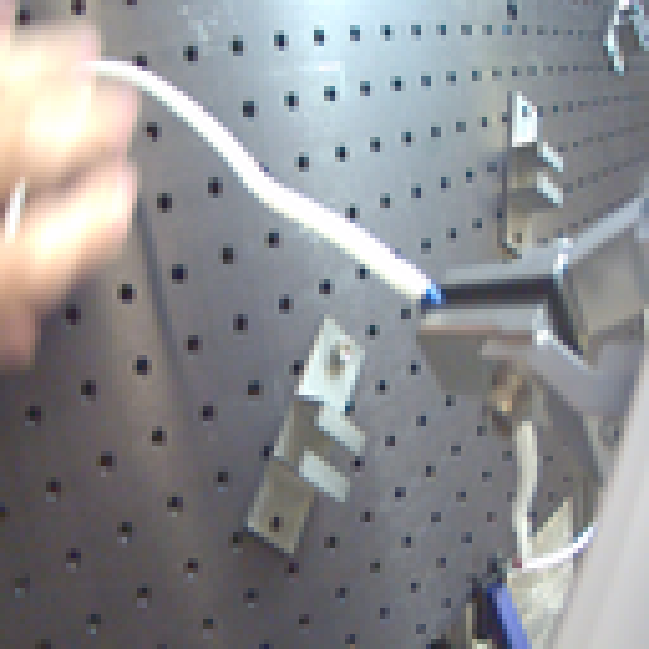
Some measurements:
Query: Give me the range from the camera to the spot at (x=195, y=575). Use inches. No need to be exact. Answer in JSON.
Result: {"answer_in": 9}
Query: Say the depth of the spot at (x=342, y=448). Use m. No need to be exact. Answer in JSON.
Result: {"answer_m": 0.28}
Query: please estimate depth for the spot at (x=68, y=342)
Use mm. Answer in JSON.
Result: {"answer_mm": 202}
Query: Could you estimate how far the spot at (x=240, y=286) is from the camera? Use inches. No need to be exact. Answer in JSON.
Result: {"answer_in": 10}
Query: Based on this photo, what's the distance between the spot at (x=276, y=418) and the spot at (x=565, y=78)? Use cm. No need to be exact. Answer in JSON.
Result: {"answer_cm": 33}
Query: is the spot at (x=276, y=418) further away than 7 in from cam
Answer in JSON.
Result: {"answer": true}
